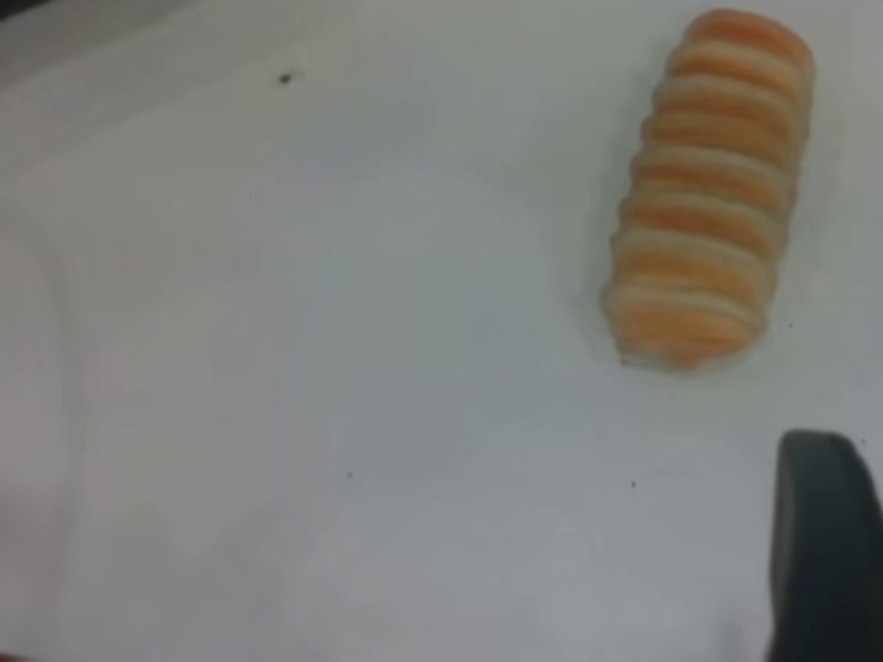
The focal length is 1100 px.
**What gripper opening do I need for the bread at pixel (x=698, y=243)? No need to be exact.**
6 centimetres

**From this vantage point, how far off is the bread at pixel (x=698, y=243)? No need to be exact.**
40 centimetres

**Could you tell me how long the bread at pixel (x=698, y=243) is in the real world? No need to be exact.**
14 centimetres

